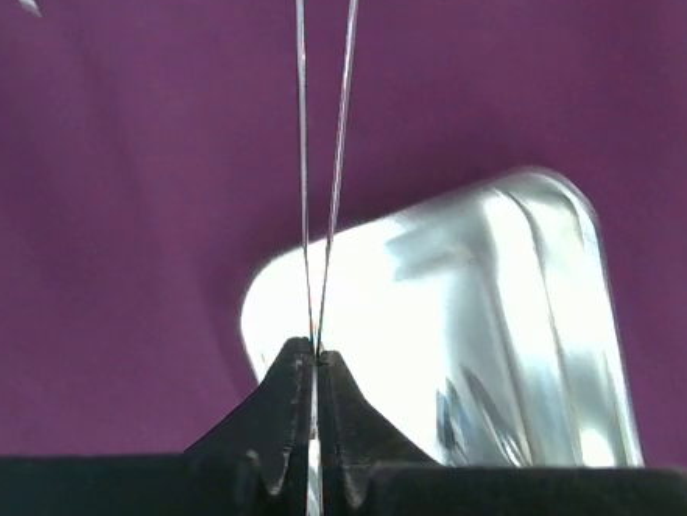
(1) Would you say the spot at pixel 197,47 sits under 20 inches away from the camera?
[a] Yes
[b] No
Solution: a
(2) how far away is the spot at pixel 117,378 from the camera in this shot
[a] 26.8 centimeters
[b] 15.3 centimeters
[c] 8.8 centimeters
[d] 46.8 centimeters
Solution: a
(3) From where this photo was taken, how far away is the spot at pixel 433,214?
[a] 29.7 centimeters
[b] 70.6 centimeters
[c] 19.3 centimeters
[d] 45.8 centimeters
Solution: a
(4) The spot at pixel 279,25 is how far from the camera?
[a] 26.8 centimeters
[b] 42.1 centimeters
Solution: a
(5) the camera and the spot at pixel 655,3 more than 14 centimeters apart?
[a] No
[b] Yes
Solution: b
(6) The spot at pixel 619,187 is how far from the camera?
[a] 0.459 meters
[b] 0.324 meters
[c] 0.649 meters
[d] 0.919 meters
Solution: b
